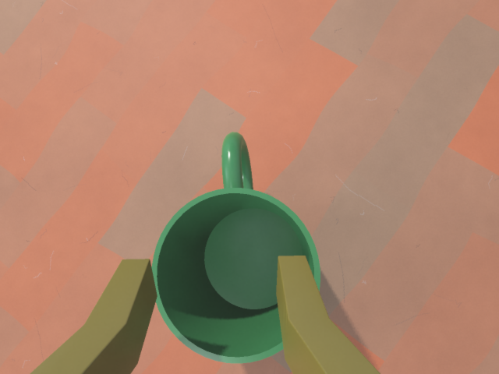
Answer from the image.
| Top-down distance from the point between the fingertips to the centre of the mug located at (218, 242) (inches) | 0.1 |
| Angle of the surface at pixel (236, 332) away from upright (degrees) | 1 |
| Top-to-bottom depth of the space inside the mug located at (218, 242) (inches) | 2.9 |
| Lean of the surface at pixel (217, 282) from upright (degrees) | 89 |
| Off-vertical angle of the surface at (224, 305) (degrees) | 2 |
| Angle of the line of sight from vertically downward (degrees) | 10 |
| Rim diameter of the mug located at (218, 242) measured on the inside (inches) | 2.7 |
